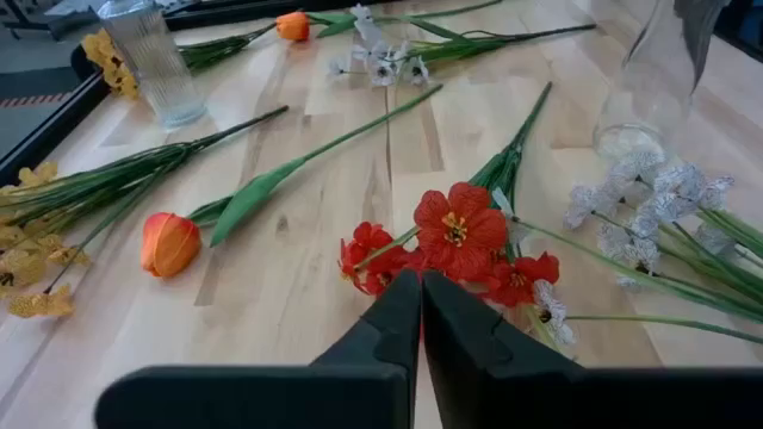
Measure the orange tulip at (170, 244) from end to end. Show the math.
Actual size ≈ 4.2 cm
Endpoints: (167, 276), (174, 214)
Apparent size = √((174 − 167)² + (276 − 214)²) = 62 px
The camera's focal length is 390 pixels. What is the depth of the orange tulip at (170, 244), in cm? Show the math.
Distance = focal length × actual size ÷ apparent size = 390 × 4.2 ÷ 62 = 26.4 cm
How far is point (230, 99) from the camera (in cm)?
44.2
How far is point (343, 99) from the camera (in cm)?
41.3
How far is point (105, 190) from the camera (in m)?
0.32
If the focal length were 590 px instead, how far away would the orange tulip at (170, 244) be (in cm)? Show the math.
Distance = focal length × actual size ÷ apparent size = 590 × 4.2 ÷ 62 = 40.0 cm
